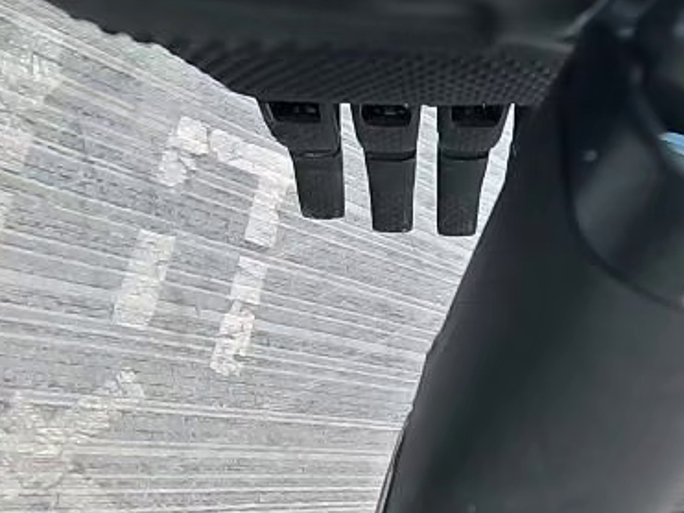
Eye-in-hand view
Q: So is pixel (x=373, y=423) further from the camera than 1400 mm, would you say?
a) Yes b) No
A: b)
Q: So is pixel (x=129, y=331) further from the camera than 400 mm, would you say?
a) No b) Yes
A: b)
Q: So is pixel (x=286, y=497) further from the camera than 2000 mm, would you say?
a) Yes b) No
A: b)
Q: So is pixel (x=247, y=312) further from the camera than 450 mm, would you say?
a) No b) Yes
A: b)
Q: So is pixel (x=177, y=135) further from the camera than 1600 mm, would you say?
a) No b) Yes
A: a)
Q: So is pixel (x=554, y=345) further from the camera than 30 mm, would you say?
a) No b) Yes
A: b)
